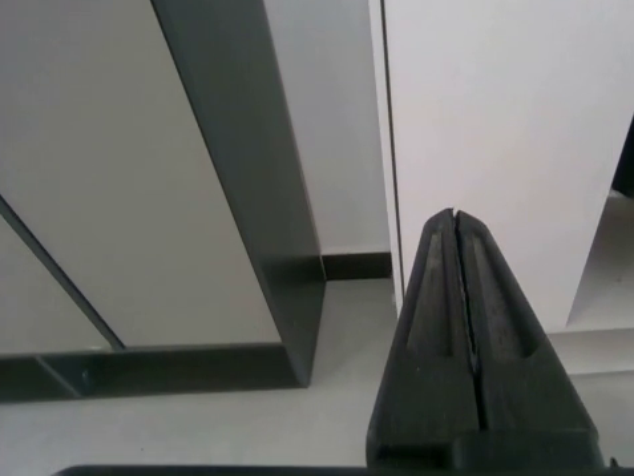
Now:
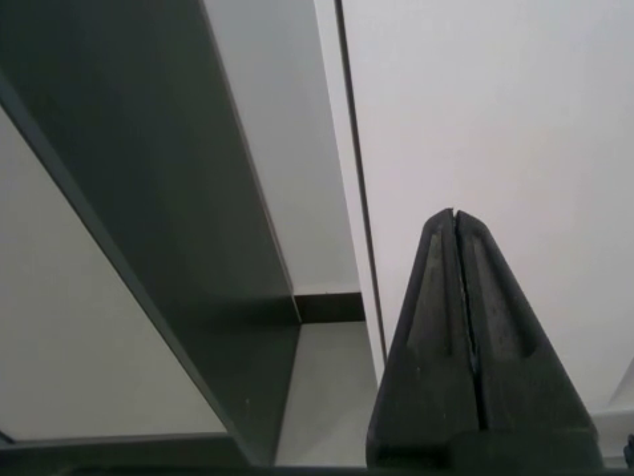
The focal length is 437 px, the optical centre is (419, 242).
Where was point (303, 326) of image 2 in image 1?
[328, 282]
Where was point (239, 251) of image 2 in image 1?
[288, 210]
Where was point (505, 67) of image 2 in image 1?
[478, 68]
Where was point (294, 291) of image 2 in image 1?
[321, 252]
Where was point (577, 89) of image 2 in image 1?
[522, 82]
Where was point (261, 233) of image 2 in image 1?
[301, 199]
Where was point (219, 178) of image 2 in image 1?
[277, 152]
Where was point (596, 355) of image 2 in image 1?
[553, 276]
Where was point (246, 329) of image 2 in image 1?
[293, 269]
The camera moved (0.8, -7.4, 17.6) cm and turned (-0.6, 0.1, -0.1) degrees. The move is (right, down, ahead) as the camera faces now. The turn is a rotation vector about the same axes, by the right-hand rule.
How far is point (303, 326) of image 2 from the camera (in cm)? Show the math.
Same point in image 1: (328, 282)
Lens distortion: small
With the camera's turn undone = (328, 282) rotated by (0.6, -0.1, 0.1) degrees = (327, 277)
Shift in y = 277 - 326 = -49 px
Pixels from centre = 277 - 242 = 35 px
Depth = (focal length · move down - pixels from centre · move ahead) / shift = (437 · (-7.4) - 35 · 17.6) / (-49) = (-3233.8 - 616) / (-49) = -3849.8 / (-49) = 78.6 cm
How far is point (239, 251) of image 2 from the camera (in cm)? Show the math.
Same point in image 1: (288, 210)
Lens distortion: small
With the camera's turn undone = (288, 210) rotated by (0.6, -0.1, 0.1) degrees = (287, 205)
Shift in x = 287 - 239 = 48 px
Pixels from centre = 287 - 419 = -132 px
Depth = (focal length · move right - pixels from centre · move ahead) / shift = (437 · 0.8 - (-132) · 17.6) / 48 = (349.6 - (-2323.2)) / 48 = 2672.8 / 48 = 55.7 cm
